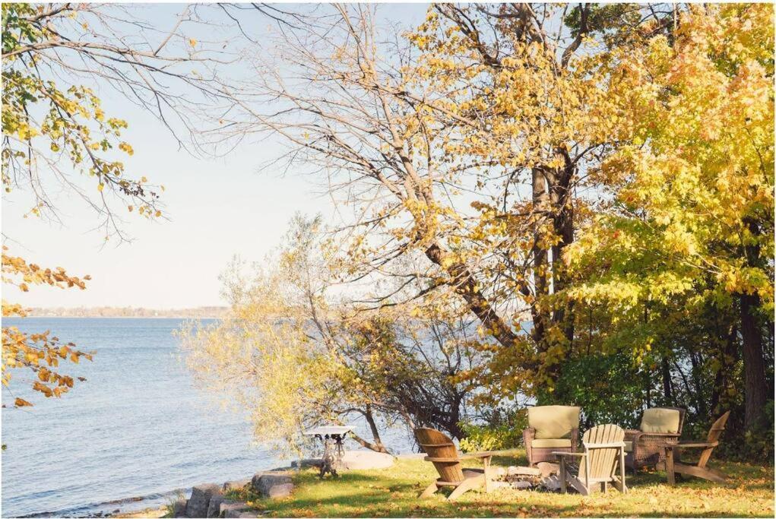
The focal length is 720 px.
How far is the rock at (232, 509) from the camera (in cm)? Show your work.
Edges: (219, 509), (250, 509)
Real size ≈ 34.7 cm
Size in the image = 250 - 219 = 31 px
Distance = focal length · real size / size in the image = 720 · 34.7 / 31 = 805.9 cm
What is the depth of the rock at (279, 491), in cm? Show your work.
Edges: (267, 493), (293, 489)
Real size ≈ 31.2 cm
Size in the image = √((293 - 267)² + (493 - 489)²) = 26 px
Distance = focal length · real size / size in the image = 720 · 31.2 / 26 = 864.0 cm
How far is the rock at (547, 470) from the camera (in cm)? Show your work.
Edges: (536, 467), (559, 467)
Real size ≈ 27.7 cm
Size in the image = 559 - 536 = 23 px
Distance = focal length · real size / size in the image = 720 · 27.7 / 23 = 867.1 cm
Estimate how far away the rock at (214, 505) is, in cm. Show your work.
Edges: (218, 494), (213, 517)
Real size ≈ 29.0 cm
Size in the image = √((218 - 213)² + (517 - 494)²) = 24 px
Distance = focal length · real size / size in the image = 720 · 29.0 / 24 = 870.0 cm
